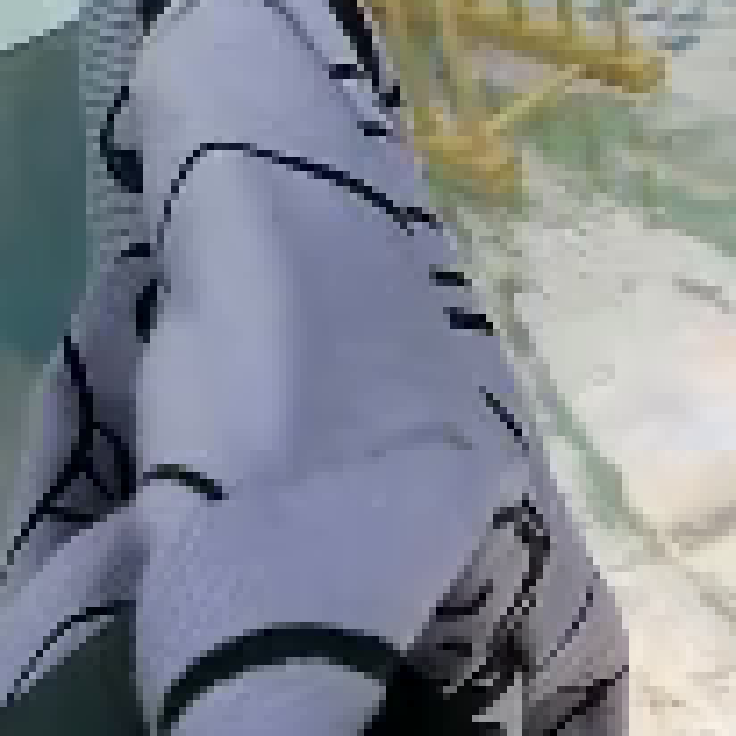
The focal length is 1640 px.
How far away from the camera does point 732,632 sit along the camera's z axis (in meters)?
0.56

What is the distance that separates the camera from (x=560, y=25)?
944 millimetres

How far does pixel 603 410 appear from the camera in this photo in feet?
2.19

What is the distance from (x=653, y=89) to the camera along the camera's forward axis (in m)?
0.86

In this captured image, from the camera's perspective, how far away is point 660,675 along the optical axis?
1.807 feet

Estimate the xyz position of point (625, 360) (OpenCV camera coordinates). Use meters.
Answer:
(0.106, -0.003, 0.691)

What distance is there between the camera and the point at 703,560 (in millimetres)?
589

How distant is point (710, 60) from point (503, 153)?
0.12 m

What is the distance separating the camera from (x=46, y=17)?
3.719 ft

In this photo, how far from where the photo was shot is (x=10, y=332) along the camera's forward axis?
823 millimetres

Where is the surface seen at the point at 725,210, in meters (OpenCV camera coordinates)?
(0.161, -0.071, 0.761)

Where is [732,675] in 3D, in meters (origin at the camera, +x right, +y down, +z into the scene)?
(0.118, 0.101, 0.544)

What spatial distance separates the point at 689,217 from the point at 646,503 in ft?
0.63

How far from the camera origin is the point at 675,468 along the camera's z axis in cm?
63.2

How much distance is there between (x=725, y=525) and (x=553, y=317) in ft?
0.51
